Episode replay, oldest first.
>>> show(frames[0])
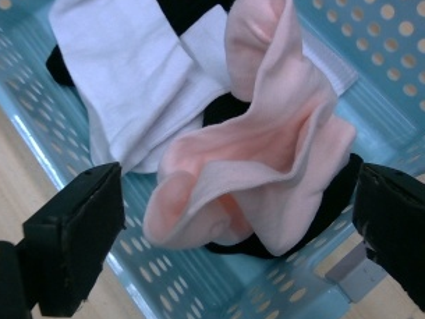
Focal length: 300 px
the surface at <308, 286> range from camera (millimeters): 132
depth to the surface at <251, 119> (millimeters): 143
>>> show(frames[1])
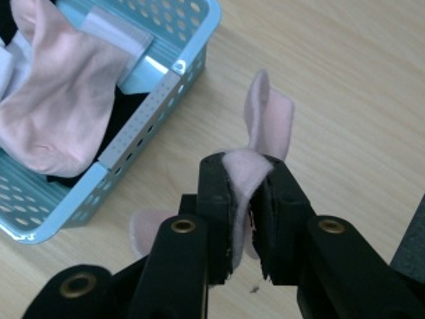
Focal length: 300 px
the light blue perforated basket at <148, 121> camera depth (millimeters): 202
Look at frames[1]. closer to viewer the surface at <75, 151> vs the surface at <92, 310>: surface at <92, 310>
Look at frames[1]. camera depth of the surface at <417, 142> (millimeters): 286
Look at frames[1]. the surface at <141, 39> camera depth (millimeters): 294
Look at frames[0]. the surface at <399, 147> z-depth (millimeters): 213
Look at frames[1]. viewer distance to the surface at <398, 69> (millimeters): 303
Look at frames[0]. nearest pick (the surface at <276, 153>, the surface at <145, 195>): surface at <276, 153>
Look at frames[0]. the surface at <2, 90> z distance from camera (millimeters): 140
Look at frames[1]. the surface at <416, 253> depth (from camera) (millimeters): 881
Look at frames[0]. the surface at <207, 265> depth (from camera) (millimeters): 196
